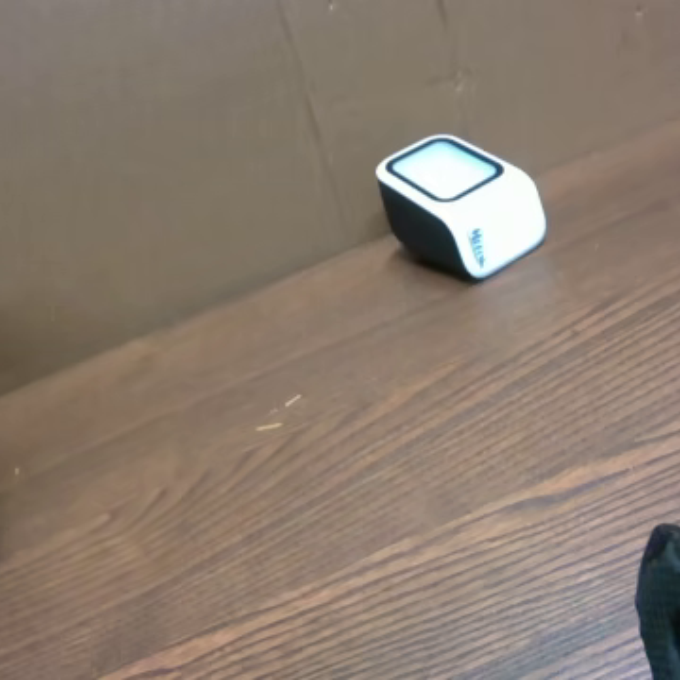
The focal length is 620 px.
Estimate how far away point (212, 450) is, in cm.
42.3
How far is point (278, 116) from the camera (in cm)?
57.4
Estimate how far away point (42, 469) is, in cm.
47.4
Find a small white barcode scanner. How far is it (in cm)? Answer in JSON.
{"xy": [459, 197], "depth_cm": 48.5}
